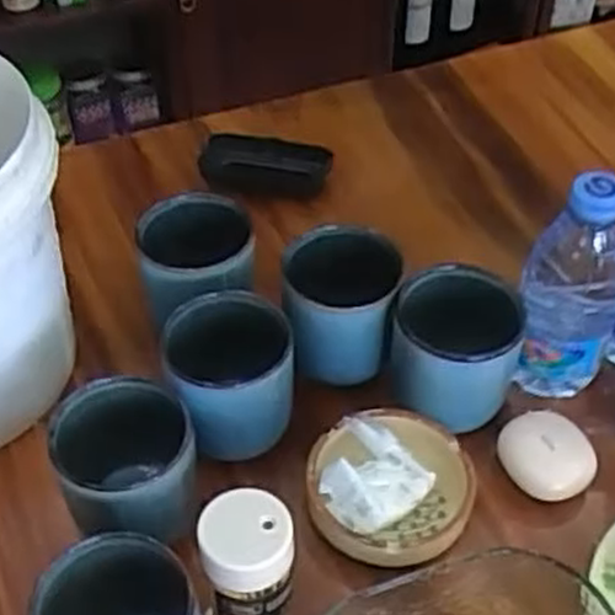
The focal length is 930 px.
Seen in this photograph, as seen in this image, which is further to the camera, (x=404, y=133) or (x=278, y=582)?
(x=404, y=133)

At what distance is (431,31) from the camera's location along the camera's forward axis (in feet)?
7.133

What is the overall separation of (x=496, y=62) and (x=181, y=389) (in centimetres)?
55.9

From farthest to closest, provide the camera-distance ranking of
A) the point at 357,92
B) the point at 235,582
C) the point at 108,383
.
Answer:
the point at 357,92 → the point at 108,383 → the point at 235,582

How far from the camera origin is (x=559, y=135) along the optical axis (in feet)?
3.051

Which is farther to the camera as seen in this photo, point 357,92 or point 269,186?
point 357,92

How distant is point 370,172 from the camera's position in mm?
845

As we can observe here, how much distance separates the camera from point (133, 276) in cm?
78.8

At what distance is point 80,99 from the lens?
189.6 cm

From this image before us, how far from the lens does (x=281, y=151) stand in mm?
826

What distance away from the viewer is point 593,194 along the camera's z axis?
55.6 cm

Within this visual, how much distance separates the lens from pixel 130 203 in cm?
81.5

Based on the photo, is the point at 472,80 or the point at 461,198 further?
the point at 472,80

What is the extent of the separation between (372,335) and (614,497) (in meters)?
0.187

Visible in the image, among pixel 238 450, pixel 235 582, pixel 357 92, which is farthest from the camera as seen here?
pixel 357 92

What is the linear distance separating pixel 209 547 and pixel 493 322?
0.237 m

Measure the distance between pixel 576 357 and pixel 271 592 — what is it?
0.263 meters

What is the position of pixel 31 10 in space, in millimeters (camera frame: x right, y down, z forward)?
(-511, -546, 1734)

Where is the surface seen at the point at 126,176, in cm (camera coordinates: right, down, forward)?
(-16.2, -11.5, 82.7)

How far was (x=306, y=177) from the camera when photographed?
820 millimetres

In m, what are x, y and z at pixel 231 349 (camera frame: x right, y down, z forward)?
(-0.048, 0.027, 0.577)

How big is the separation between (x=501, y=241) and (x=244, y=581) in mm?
423

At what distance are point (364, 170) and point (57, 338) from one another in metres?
0.348
